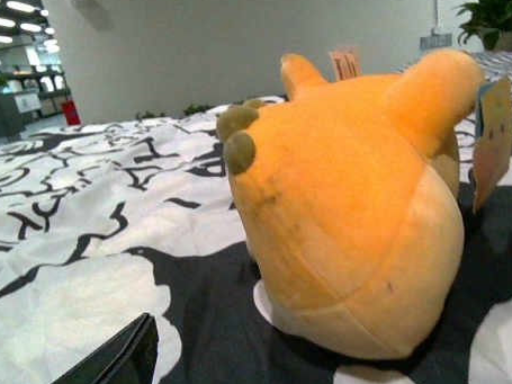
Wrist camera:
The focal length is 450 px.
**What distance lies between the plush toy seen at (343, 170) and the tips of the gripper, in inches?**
About 3.7 in

